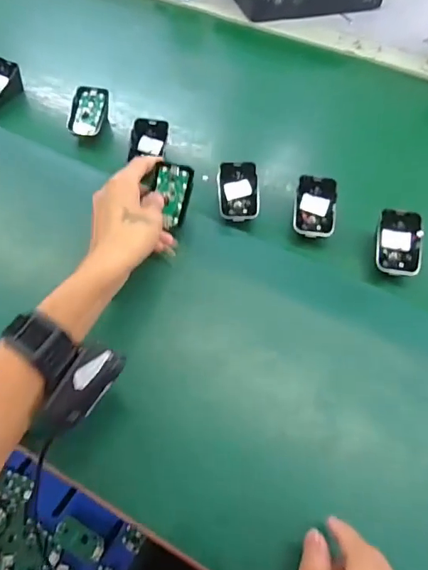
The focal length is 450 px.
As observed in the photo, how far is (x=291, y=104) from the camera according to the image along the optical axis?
950 millimetres

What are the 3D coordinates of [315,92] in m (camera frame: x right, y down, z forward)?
(0.199, -0.383, 0.905)

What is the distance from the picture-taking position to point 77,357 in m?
0.349

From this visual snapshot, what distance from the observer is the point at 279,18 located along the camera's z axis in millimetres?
749

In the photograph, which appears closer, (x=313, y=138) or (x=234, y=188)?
(x=234, y=188)

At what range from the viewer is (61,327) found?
357 millimetres

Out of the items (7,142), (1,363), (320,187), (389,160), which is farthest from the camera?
(389,160)

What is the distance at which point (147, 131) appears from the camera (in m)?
0.543

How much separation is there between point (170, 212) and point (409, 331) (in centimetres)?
26.9

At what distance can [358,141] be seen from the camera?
904mm

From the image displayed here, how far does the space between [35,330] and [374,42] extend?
698 mm

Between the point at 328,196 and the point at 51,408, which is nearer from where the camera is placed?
the point at 51,408

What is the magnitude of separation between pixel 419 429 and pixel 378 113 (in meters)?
0.631

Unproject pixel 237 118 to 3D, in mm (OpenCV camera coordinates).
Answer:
(50, -372, 1007)

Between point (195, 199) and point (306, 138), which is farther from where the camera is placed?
point (306, 138)

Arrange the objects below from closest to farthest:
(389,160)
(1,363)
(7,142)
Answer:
1. (1,363)
2. (7,142)
3. (389,160)

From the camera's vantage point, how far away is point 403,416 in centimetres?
45.1

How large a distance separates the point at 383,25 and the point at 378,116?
0.157 meters

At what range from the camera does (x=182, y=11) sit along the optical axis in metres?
0.791

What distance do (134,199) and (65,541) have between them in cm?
41.8

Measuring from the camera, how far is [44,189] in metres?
0.652

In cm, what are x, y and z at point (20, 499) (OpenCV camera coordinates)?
(-24.3, 26.8, 55.5)

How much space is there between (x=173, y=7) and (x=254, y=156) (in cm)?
35.6
